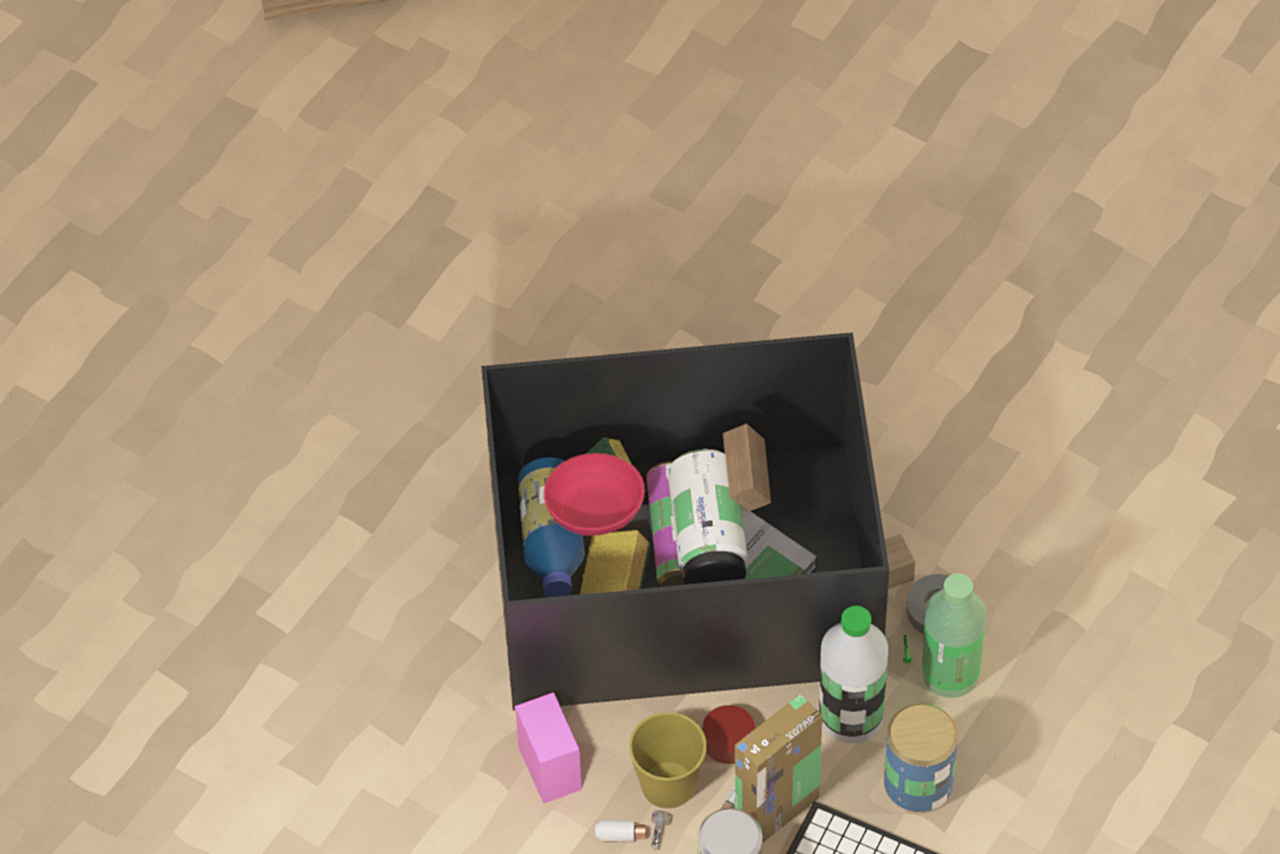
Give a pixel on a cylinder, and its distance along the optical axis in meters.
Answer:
(726, 731), 4.541 meters

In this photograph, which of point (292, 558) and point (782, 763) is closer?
point (782, 763)

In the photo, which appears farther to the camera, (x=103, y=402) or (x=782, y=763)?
(x=103, y=402)

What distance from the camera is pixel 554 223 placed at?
4943 mm

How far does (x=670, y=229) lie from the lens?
4.94 metres

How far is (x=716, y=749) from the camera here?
4.53 metres

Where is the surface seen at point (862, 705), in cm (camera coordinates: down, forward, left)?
(29.3, 449.6, -23.4)

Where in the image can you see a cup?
[667,758]

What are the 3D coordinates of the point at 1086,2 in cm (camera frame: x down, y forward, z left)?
(-50.7, 510.9, -53.3)

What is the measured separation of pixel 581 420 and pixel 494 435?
0.318ft

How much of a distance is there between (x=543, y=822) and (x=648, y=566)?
0.32 m

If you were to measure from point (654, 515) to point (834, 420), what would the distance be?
248 mm

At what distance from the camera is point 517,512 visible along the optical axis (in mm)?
4725

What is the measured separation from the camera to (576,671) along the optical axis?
4535mm

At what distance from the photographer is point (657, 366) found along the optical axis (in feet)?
15.08

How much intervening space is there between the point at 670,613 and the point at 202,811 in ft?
1.79

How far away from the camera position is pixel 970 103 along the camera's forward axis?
5029 mm

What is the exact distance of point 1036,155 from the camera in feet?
16.36
